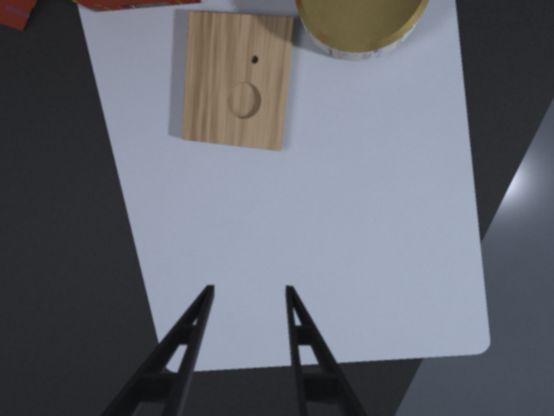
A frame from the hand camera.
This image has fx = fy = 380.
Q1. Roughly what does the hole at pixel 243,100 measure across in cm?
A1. roughly 3 cm

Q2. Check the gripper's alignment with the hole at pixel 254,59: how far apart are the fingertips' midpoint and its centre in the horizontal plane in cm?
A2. roughly 12 cm

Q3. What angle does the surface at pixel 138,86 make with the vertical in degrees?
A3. roughly 90°

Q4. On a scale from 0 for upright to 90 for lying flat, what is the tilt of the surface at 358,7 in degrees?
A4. roughly 90°

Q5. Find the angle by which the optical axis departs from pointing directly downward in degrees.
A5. roughly 15°

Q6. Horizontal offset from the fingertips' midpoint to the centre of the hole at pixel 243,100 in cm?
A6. roughly 9 cm

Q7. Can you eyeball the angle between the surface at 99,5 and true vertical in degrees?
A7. roughly 0°

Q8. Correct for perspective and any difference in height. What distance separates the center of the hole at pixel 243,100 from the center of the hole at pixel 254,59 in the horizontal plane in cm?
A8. roughly 3 cm

